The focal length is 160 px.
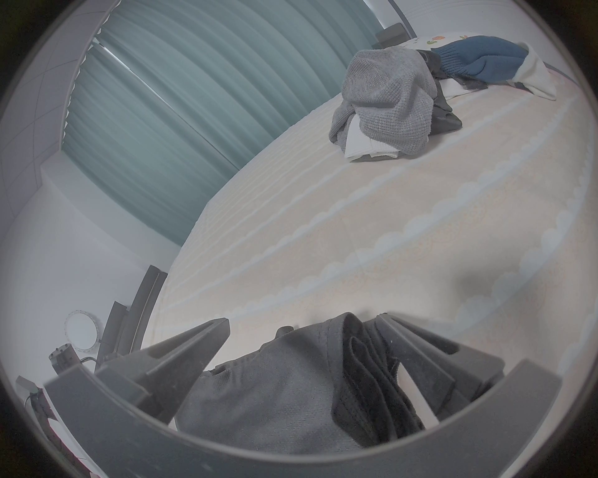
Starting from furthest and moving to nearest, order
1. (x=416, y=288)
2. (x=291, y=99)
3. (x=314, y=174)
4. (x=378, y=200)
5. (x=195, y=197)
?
(x=195, y=197) → (x=291, y=99) → (x=314, y=174) → (x=378, y=200) → (x=416, y=288)

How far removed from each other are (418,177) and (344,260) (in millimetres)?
114

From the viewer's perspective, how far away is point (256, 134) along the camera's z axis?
3.769 ft

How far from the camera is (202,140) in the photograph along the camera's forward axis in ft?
3.694

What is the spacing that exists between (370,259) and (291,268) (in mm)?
88

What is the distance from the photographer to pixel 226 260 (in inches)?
12.12

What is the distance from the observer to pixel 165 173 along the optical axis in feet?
4.221

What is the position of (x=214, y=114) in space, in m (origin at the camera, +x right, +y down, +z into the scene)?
(-0.672, -0.986, 0.988)

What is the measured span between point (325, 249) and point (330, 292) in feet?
0.153

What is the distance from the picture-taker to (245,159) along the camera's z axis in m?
1.294

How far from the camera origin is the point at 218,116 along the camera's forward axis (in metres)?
1.005

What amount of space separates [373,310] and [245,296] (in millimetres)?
161

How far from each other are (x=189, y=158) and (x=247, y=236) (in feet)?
4.931

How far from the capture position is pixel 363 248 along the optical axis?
0.136 metres

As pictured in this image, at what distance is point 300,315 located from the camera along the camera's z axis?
0.137m

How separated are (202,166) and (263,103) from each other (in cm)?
78.4

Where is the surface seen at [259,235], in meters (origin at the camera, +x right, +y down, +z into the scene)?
(-0.067, -0.007, 0.273)

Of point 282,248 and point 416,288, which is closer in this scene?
point 416,288

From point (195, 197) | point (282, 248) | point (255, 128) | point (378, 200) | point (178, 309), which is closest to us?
point (378, 200)

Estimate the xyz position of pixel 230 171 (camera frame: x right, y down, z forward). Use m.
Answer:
(-0.637, -0.635, 1.363)

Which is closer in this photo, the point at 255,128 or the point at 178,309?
the point at 178,309

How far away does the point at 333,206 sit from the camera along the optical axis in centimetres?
19.3

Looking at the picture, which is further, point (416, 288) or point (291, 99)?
point (291, 99)
